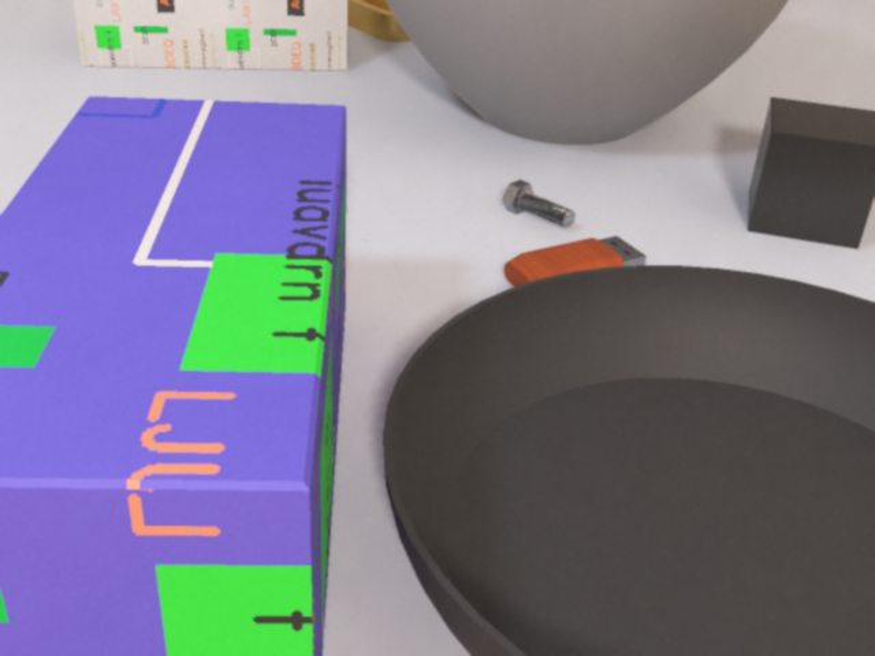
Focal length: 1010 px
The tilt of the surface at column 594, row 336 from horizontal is 60°.
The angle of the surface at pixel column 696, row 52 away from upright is 30°.
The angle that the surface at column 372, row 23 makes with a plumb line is 0°.
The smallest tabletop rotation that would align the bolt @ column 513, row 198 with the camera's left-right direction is 45°.
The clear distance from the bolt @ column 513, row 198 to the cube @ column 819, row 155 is 2 inches.
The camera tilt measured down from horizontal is 32°.
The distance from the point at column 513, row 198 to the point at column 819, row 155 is 4 inches.
